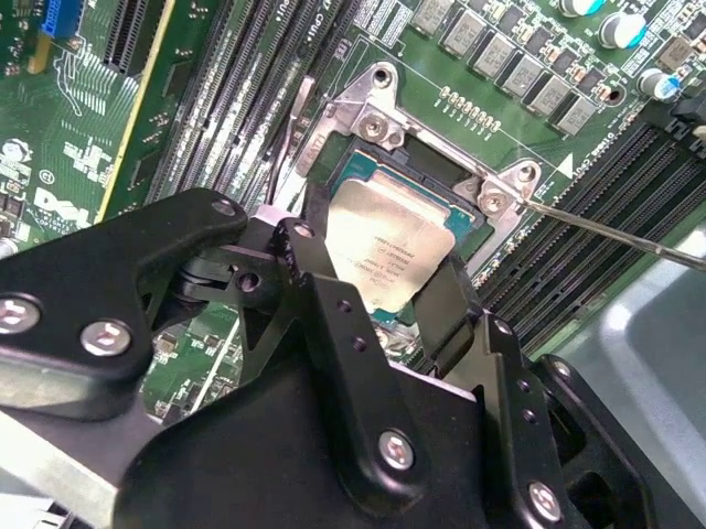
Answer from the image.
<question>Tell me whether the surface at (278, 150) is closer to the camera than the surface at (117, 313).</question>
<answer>No</answer>
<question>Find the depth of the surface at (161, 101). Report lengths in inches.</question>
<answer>4.6</answer>
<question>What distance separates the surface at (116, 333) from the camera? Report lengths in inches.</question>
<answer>2.4</answer>
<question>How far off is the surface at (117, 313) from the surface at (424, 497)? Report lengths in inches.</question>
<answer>2.1</answer>
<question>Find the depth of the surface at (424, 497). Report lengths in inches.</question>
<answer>2.6</answer>
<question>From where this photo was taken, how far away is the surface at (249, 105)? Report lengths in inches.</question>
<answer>5.3</answer>
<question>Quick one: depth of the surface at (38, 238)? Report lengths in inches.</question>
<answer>6.5</answer>
